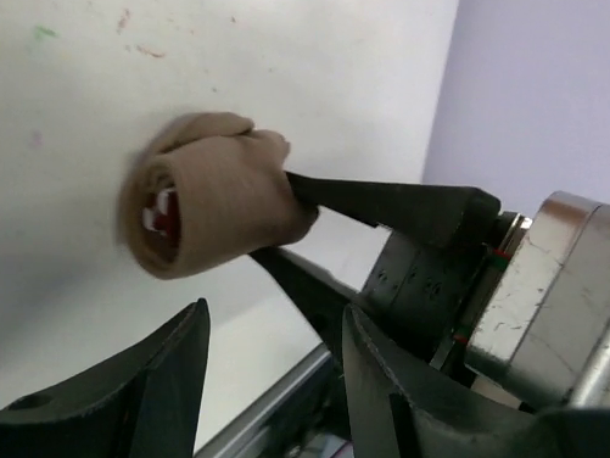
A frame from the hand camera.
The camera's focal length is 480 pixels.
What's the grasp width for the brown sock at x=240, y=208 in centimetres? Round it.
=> 7
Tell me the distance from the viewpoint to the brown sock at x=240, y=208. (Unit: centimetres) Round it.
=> 18
